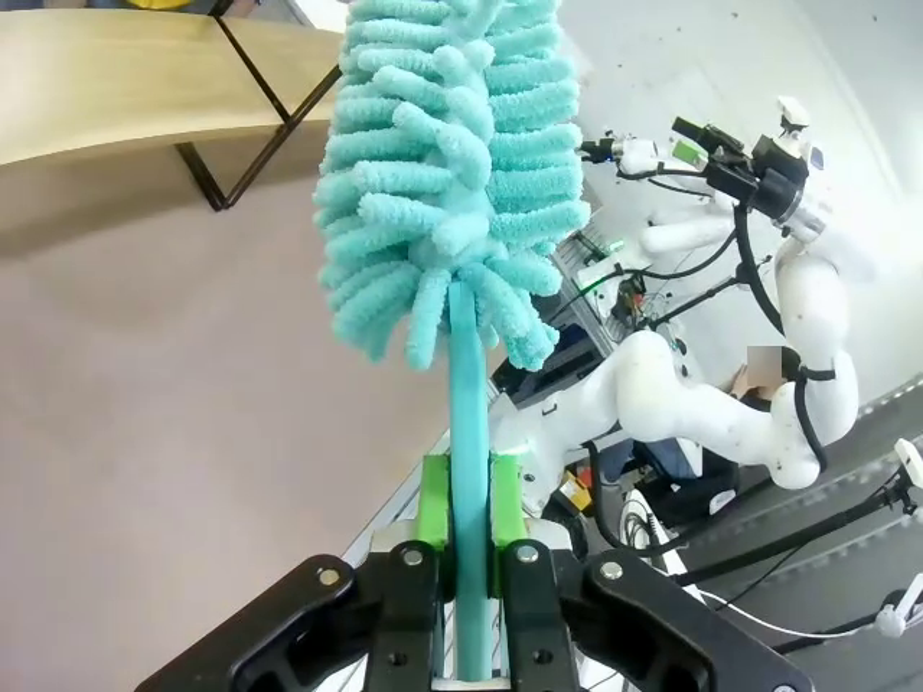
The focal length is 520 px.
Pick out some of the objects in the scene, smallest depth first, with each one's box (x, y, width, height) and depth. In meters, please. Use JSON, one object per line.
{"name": "yellow object", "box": [0, 9, 342, 157], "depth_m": 0.307}
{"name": "yellow object", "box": [558, 471, 33, 41], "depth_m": 1.084}

